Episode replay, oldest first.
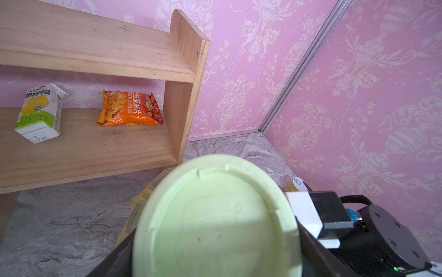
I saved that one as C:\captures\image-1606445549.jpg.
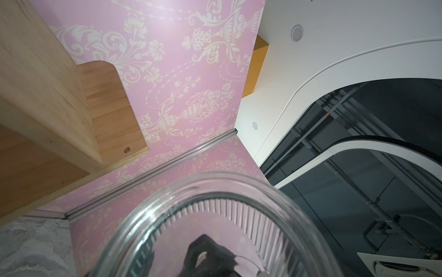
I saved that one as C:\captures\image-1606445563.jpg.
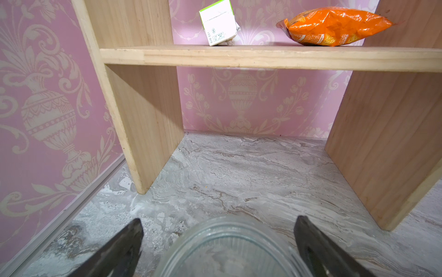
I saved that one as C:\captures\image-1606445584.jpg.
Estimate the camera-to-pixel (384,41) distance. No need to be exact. Approx. 24 cm
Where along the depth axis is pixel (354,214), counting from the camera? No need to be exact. Approx. 24 cm
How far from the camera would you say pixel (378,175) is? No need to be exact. Approx. 24 cm
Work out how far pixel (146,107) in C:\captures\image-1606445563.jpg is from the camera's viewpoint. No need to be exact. Approx. 52 cm
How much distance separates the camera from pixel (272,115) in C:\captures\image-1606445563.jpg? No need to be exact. Approx. 236 cm
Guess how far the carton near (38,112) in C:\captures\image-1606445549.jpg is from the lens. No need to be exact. Approx. 30 cm
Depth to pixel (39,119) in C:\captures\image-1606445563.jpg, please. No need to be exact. Approx. 11 cm
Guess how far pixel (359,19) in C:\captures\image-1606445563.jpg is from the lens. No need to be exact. Approx. 110 cm
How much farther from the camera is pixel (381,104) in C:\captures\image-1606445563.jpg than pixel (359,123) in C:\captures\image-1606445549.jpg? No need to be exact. 83 cm
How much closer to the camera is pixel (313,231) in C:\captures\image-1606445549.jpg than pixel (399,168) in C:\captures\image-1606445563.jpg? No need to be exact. 141 cm
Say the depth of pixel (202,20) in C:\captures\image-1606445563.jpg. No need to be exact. Approx. 41 cm
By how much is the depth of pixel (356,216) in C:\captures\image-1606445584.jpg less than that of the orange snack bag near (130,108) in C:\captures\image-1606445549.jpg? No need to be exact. 16 cm
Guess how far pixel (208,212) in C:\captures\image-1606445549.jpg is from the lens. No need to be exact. Approx. 8 cm
